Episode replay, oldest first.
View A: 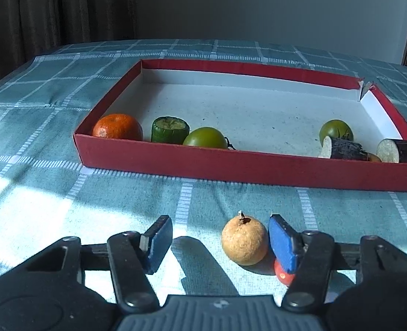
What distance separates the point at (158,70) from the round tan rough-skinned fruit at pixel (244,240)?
Roughly 0.273 m.
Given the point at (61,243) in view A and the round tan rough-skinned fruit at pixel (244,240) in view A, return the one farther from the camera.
The round tan rough-skinned fruit at pixel (244,240) in view A.
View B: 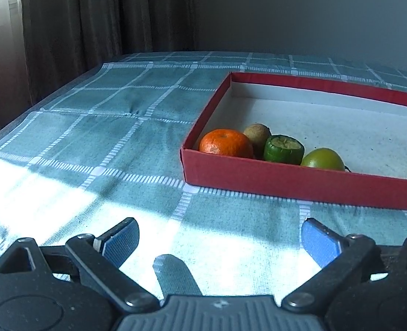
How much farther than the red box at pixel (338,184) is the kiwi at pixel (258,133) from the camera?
Roughly 0.049 m.
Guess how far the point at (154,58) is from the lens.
Roughly 0.575 m.
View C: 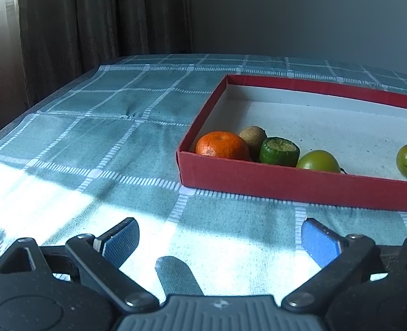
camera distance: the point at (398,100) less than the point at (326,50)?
Yes.
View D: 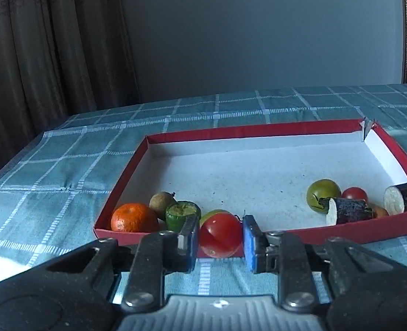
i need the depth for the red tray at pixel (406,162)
Roughly 0.244 m.
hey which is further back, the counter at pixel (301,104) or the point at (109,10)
The point at (109,10).
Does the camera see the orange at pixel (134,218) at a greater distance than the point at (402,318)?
Yes.
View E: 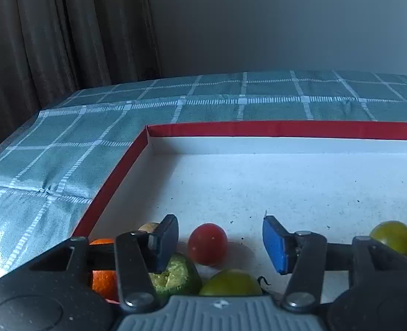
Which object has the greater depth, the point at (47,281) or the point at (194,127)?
The point at (194,127).
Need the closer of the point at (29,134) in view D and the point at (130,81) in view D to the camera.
The point at (29,134) in view D.
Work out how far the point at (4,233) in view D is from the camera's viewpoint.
Roughly 0.270 m.
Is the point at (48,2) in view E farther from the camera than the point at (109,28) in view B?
No.
